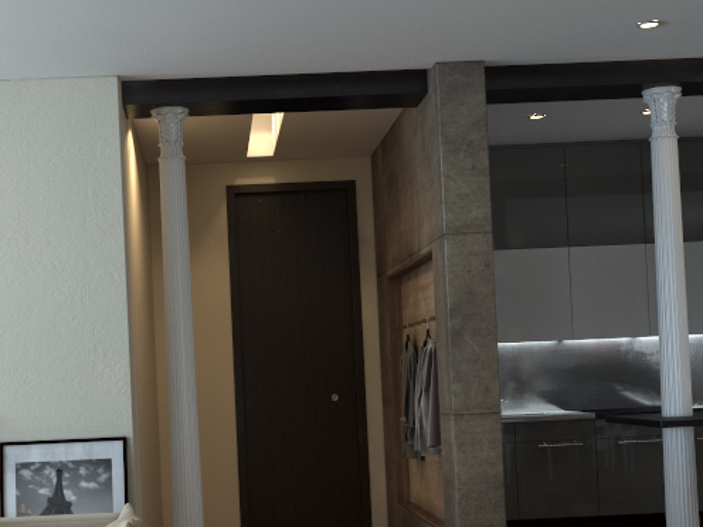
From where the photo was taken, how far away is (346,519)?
9903mm

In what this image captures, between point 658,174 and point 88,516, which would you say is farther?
point 658,174

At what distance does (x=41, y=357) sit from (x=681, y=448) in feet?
12.4

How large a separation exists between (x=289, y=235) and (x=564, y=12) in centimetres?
411

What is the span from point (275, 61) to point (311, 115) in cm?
148

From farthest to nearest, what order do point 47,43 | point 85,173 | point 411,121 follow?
point 411,121 → point 85,173 → point 47,43

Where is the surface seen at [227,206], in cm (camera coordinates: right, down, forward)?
(-98, -45, 993)

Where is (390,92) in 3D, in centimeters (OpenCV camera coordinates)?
(22, -99, 746)

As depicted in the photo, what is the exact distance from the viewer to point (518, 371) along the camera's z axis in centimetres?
1020

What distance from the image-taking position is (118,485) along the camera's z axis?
22.1 ft

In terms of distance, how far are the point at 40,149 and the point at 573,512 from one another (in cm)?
483

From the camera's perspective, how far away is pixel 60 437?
679 centimetres

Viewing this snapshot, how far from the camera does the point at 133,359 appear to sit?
7.19 meters

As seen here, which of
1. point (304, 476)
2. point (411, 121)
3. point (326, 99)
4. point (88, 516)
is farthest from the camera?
point (304, 476)

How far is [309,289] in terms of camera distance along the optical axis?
32.9 ft

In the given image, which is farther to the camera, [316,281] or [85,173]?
[316,281]

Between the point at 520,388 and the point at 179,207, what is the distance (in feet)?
12.8

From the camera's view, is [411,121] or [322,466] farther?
[322,466]

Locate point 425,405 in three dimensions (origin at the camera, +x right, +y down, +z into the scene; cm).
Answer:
(46, 88, 782)

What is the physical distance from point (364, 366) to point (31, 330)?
3.66 meters

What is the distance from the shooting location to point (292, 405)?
9.94 meters

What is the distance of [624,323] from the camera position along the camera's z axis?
32.6 feet

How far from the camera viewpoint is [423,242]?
782cm
